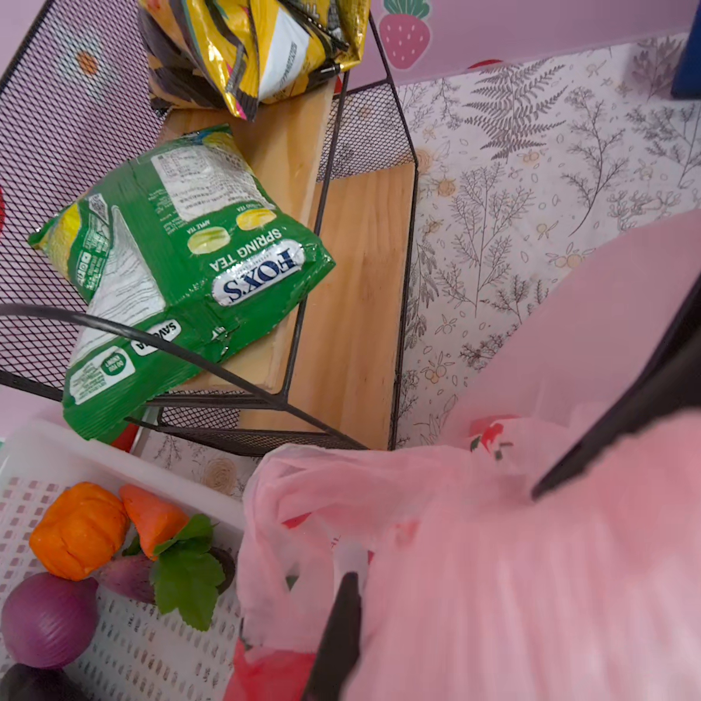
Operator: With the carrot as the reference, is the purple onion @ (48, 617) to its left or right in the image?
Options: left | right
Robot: left
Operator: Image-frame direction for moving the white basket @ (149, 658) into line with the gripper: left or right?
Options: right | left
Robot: right
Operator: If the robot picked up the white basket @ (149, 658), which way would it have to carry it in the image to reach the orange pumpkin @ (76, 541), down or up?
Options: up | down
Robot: up
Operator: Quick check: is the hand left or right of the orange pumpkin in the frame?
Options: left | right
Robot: right
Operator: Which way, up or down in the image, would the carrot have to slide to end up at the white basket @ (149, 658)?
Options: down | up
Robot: down
